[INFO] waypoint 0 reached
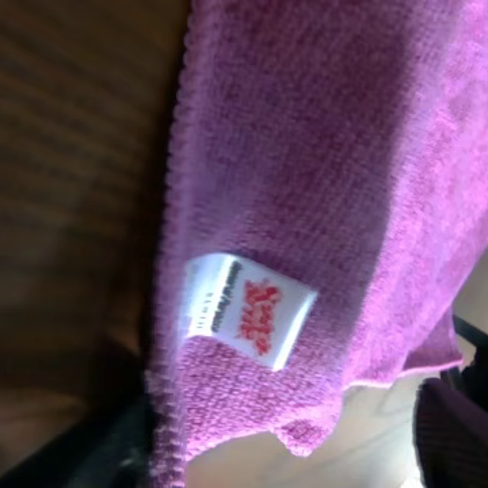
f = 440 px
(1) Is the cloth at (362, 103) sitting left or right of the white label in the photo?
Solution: Right
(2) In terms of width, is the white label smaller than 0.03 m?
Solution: Yes
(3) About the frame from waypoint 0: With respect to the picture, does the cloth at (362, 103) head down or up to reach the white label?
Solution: Down
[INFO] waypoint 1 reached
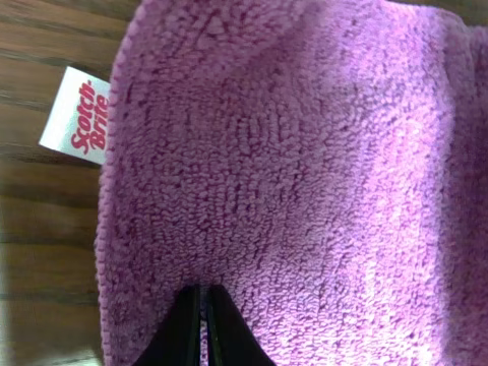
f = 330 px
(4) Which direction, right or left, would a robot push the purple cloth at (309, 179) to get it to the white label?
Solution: Left
